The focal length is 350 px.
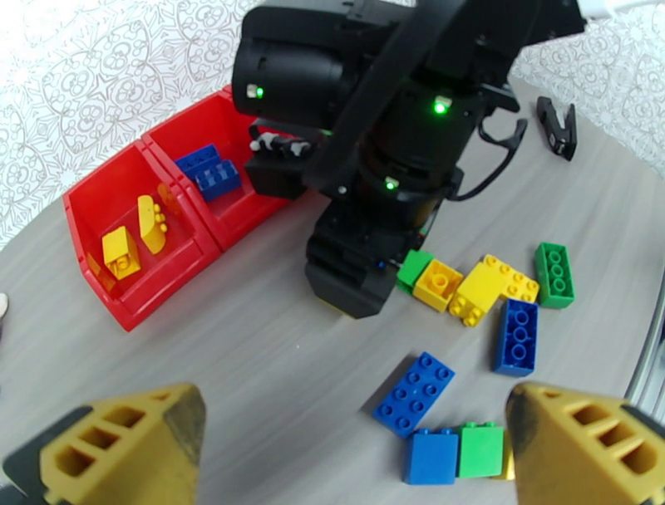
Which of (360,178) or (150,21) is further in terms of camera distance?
(150,21)

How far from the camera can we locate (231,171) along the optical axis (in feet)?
1.234

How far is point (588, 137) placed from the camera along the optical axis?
18.56 inches

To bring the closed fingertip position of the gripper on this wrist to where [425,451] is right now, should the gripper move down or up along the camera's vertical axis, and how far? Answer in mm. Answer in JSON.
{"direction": "down", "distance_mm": 92}

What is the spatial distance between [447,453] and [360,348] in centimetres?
11.5

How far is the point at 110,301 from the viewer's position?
24.1cm

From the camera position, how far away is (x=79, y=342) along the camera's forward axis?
0.265 metres

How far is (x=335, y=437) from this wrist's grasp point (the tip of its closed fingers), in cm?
17.4

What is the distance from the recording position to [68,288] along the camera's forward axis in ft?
0.995

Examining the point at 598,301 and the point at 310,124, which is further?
the point at 598,301

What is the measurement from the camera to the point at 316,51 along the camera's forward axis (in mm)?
140

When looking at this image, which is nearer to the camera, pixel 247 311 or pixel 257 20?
pixel 257 20

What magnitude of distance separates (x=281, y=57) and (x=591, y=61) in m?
0.679

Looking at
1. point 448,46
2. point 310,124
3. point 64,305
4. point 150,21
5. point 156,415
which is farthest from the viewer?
point 150,21

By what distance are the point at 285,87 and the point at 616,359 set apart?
371mm

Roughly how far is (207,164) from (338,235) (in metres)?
0.247

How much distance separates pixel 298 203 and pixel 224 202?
0.282 feet

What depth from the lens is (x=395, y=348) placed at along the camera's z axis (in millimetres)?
277

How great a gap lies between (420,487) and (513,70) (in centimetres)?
79.0

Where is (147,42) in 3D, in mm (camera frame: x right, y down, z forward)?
(-309, -308, 391)

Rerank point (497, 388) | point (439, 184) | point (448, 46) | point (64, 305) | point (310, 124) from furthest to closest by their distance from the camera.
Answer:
1. point (64, 305)
2. point (497, 388)
3. point (439, 184)
4. point (310, 124)
5. point (448, 46)

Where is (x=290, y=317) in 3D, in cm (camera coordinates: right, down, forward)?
(-5.0, 6.4, 29.4)

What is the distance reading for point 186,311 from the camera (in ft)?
0.967

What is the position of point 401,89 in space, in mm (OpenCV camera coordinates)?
(25, -70, 146)

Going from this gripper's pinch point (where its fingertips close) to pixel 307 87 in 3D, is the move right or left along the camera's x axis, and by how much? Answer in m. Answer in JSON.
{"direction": "left", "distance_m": 0.021}

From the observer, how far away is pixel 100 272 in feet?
0.860

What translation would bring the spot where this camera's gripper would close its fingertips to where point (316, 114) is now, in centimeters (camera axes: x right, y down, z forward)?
(-1.7, -10.9, 6.6)
